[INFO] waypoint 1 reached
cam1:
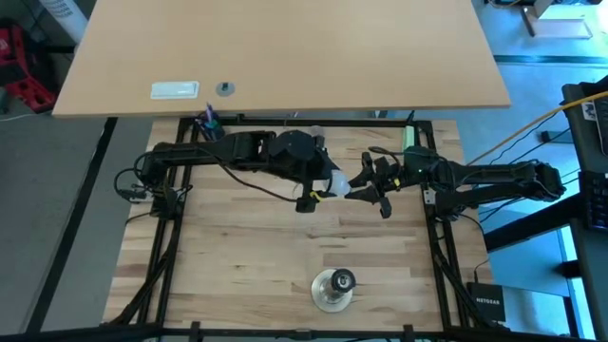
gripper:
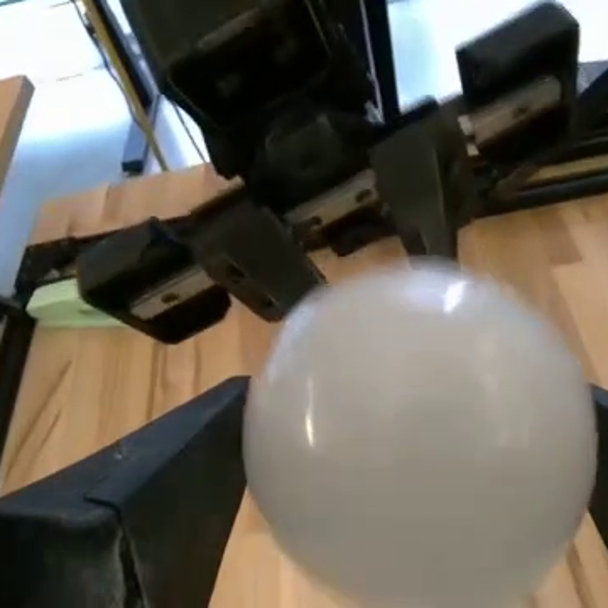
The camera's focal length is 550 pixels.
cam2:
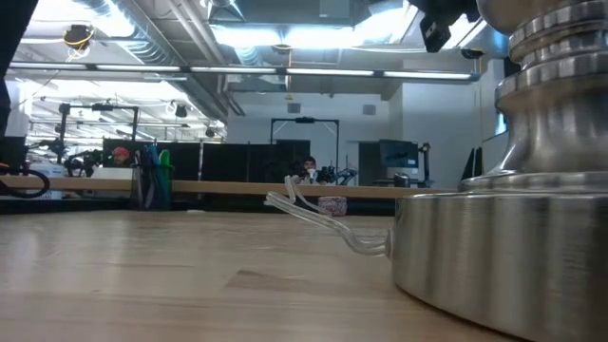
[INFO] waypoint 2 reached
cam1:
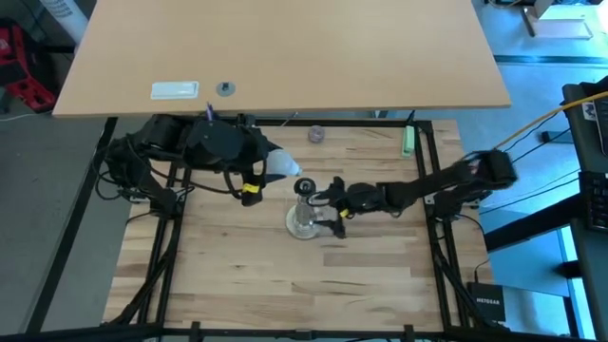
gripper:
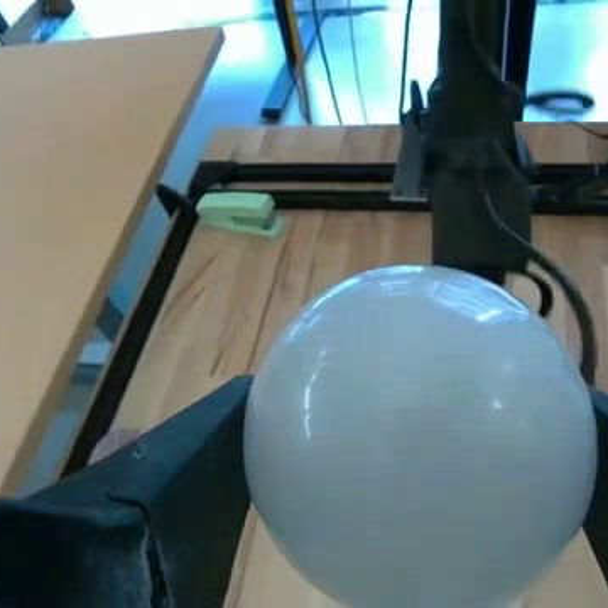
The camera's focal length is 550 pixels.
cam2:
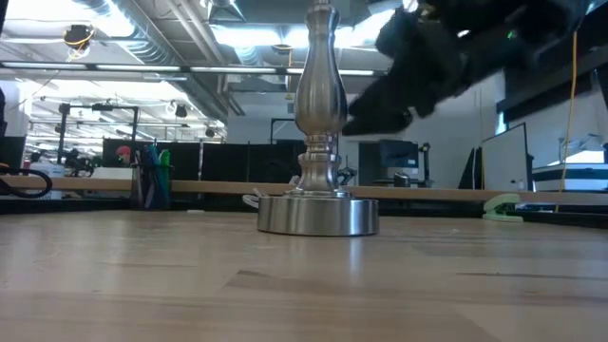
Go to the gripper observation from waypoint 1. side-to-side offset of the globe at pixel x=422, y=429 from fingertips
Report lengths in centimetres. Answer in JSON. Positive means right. {"right_cm": 0.1}
